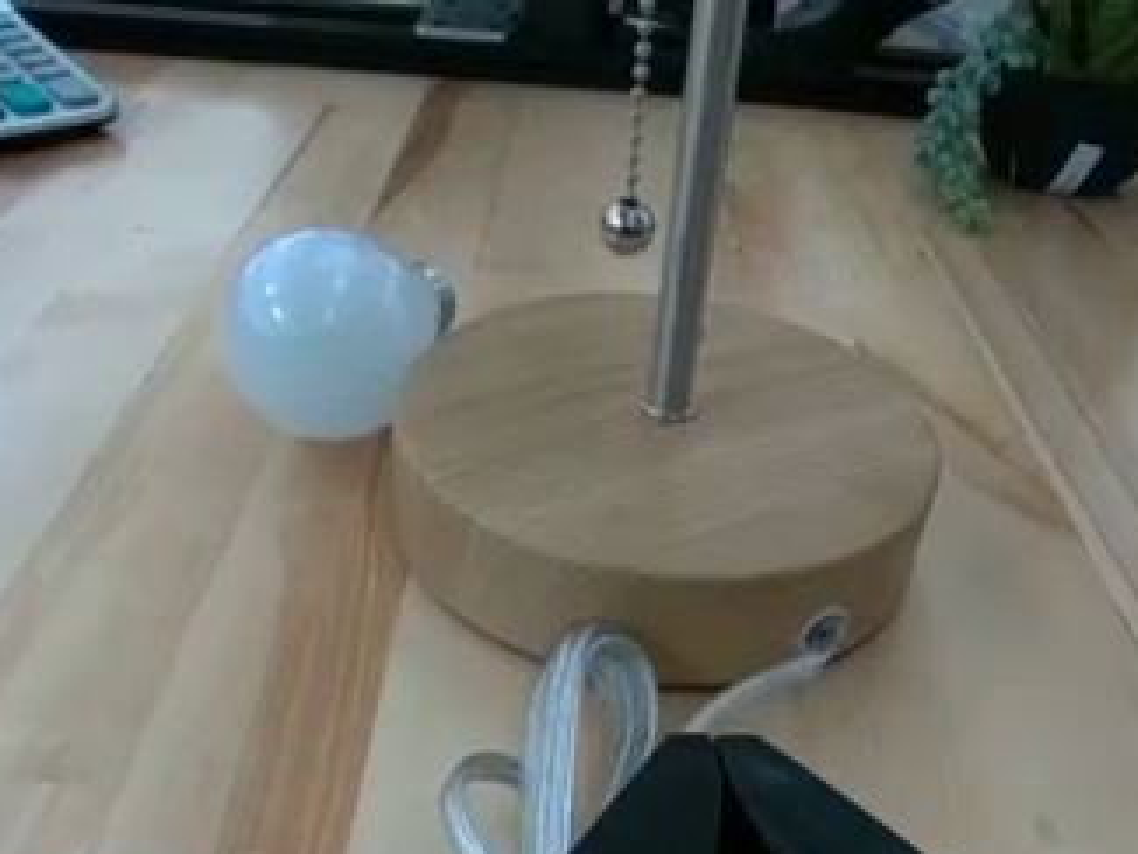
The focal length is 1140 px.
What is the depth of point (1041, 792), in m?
0.24
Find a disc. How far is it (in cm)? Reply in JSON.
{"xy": [698, 526], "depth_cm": 25.4}
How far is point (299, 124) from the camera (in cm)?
55.1
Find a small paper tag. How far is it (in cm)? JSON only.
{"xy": [1087, 152], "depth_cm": 53.5}
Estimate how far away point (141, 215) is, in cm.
44.7
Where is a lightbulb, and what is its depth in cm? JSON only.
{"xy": [334, 316], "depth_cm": 29.8}
